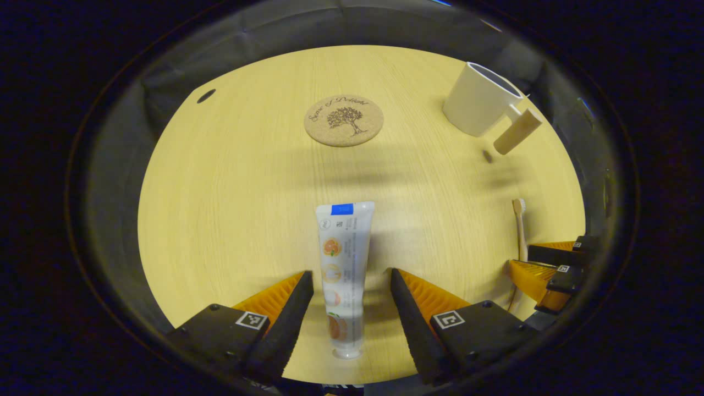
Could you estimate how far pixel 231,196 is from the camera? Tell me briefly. Maybe 15.6 cm.
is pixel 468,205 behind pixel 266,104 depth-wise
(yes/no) No.
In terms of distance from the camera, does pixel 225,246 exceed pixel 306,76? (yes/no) No.
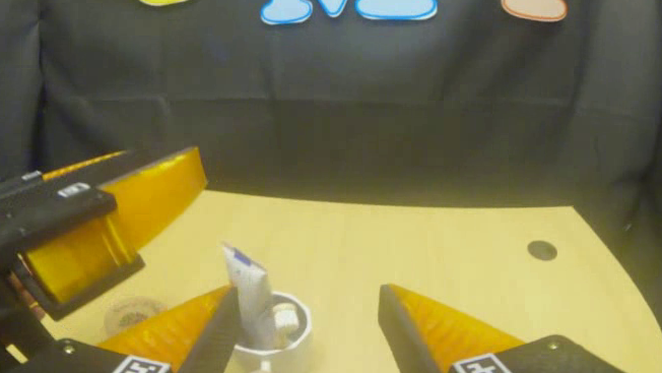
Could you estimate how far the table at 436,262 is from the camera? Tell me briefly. Maybe 43.2 cm.
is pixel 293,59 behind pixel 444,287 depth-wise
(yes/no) Yes.
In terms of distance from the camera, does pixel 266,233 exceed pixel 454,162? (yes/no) No.
